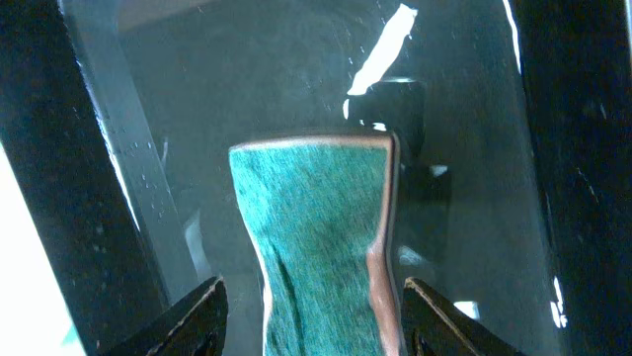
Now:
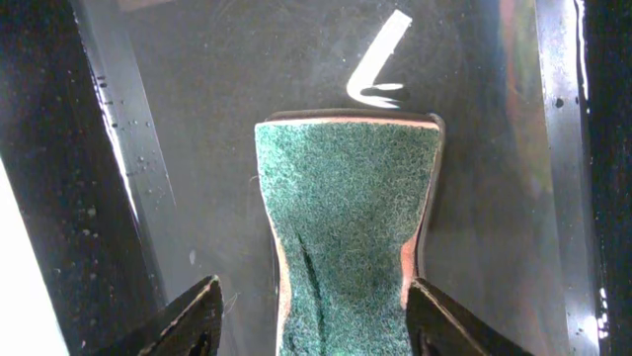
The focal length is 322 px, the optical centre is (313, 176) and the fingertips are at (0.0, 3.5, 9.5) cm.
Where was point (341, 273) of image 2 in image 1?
[309, 278]
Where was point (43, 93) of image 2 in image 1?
[53, 130]
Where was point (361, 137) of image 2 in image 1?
[318, 159]
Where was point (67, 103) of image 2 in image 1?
[74, 137]
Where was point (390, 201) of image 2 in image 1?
[348, 214]
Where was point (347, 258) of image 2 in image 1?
[312, 265]
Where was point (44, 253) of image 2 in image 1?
[60, 269]
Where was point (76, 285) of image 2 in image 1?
[89, 295]
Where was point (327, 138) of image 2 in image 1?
[289, 161]
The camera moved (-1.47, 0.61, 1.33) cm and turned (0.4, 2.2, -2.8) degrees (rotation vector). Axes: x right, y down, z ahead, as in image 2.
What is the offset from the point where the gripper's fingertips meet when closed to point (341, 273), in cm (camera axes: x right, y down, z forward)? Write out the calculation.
Same point in image 1: (309, 278)
Lens distortion: small
With the camera's turn undone = (309, 278) rotated by (-0.4, -2.2, 2.8) degrees = (292, 280)
Parallax in x = 292 − 341 = -49 px
Pixels from centre = 292 − 313 = -21 px
Depth = (focal length × move right − pixels from centre × move ahead) ÷ parallax = (322 × (-1.47) − (-21) × 1.33) ÷ (-49) = (-473.34 − (-27.93)) ÷ (-49) = -445.41 ÷ (-49) = 9.1 cm
Right of the camera = (x − centre x) × depth ÷ focal length = (341 − 313) × 9.1 ÷ 322 = 0.8 cm
Down from the camera = (y − centre y) × depth ÷ focal length = (273 − 176) × 9.1 ÷ 322 = 2.7 cm
Offset = (right, down, depth) − fingertips = (0.8, 2.7, 9.1) − (0.0, 3.5, 9.5) = (0.8, -0.8, -0.4) cm
Between the fingers? yes
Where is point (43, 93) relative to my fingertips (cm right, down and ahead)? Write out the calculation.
Same point in image 1: (53, 130)
Lens distortion: small
With the camera's turn undone = (53, 130) rotated by (-0.4, -2.2, 2.8) degrees = (35, 117)
Parallax in y = 117 − 93 = 24 px
Pixels from centre = 117 − 176 = -59 px
Depth = (focal length × move down − pixels from centre × move ahead) ÷ parallax = (322 × 0.61 − (-59) × 1.33) ÷ 24 = (196.42 − (-78.47)) ÷ 24 = 274.89 ÷ 24 = 11.5 cm
Right of the camera ≈ -9.8 cm
Down from the camera ≈ -3.0 cm
Offset = (right, down, depth) − fingertips = (-9.8, -3.0, 11.5) − (0.0, 3.5, 9.5) = (-9.8, -6.5, 2.0) cm
Between the fingers? no
